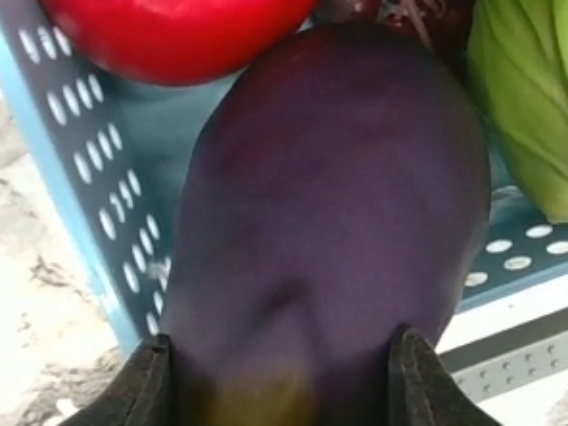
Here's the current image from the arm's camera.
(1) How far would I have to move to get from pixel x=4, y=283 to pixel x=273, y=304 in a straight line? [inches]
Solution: 6.3
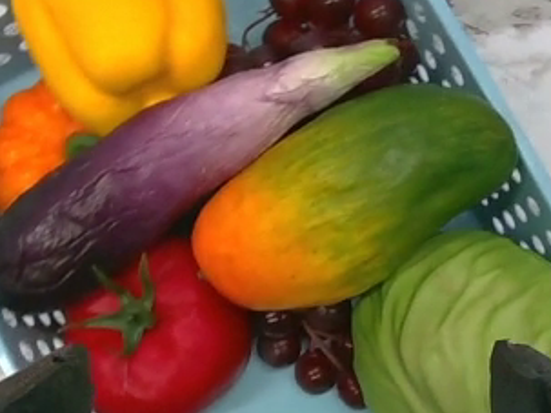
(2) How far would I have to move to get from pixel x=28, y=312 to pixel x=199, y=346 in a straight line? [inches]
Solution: 2.6
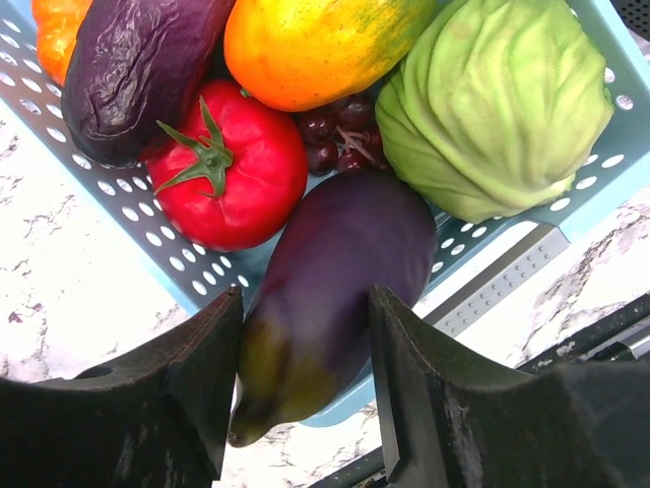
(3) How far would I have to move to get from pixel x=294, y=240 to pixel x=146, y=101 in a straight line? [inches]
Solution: 3.1
